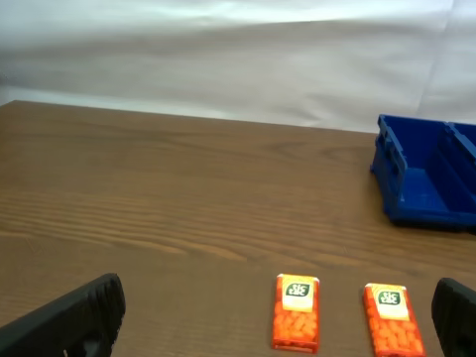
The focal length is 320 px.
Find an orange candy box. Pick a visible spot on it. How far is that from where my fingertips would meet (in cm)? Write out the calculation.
Where the fingertips would meet: at (272, 298), depth ≈ 9.6 cm
Orange candy box: at (295, 328), depth ≈ 25.4 cm
Ahead = object depth − fingertip depth = 25.4 − 9.6 = 15.8 cm
Right of the fingertips ≈ 1.8 cm
Down from the fingertips ≈ 8.3 cm
Distance = √(ahead² + right² + down²) = √(15.8² + 1.8² + 8.3²) = 17.9 cm
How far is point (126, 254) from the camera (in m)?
0.33
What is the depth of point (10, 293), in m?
0.28
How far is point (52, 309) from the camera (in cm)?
7.4
